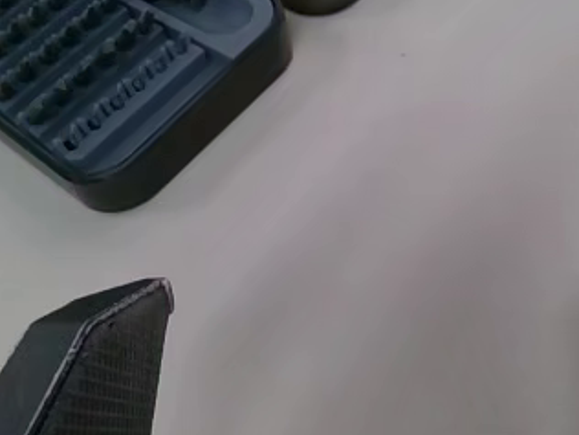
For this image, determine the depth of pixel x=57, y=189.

19.5 centimeters

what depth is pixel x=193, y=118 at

18.6 centimeters

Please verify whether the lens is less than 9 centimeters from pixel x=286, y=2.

Nope

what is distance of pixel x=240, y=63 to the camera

18.9 centimeters

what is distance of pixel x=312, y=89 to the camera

19.8 centimeters

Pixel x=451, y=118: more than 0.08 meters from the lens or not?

Yep

